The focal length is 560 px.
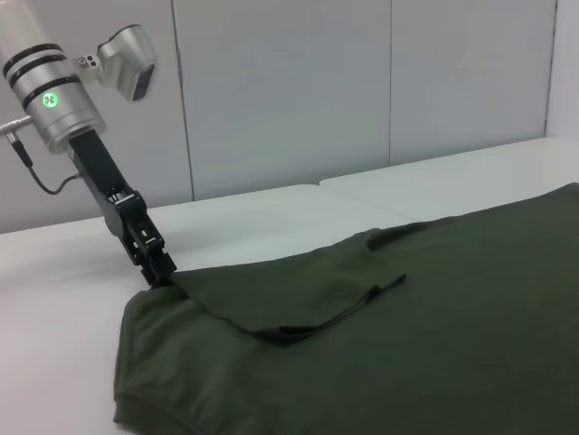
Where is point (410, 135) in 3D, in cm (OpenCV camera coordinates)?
(23.3, -15.7, 108.0)

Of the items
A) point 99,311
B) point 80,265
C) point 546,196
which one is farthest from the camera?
point 546,196

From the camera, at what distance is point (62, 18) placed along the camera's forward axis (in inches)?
29.91

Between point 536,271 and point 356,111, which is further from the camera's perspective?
point 356,111

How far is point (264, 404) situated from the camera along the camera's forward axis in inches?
13.98

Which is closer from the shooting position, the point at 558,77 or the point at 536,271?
the point at 536,271

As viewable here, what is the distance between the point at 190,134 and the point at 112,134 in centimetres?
11.6

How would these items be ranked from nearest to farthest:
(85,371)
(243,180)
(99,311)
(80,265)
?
(85,371) < (99,311) < (80,265) < (243,180)

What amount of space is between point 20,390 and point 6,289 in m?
0.208

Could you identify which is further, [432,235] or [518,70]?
[518,70]

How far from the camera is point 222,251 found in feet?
2.152

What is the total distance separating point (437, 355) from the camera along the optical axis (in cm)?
40.4

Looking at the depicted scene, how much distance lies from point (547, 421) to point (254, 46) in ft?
2.337

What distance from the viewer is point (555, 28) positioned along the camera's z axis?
1.153 metres

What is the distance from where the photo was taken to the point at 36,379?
0.417m

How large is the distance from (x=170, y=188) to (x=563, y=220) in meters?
0.556

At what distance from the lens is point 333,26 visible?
37.16 inches

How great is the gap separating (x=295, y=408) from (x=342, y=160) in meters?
0.714

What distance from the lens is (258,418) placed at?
0.341 meters

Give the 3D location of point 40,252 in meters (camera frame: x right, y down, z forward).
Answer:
(-0.299, 0.043, 0.687)

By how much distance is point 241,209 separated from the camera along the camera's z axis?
0.827 metres

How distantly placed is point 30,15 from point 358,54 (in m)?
0.582

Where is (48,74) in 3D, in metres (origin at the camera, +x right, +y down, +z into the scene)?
(-0.221, -0.132, 0.525)
